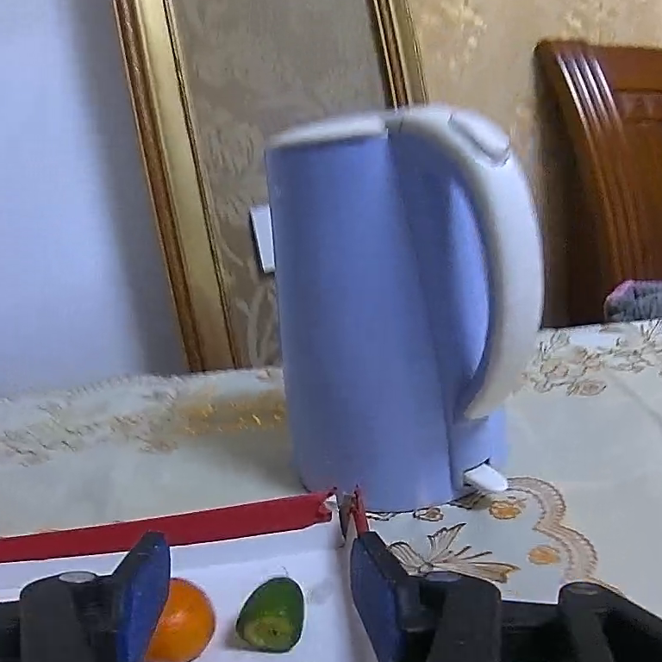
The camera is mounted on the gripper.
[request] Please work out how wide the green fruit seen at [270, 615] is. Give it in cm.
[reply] 3.1
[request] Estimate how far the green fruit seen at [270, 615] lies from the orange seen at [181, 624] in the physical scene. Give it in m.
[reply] 0.042
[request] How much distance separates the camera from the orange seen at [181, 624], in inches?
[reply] 11.2
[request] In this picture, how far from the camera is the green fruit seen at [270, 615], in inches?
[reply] 11.1
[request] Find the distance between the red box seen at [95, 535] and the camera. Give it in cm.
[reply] 36.3
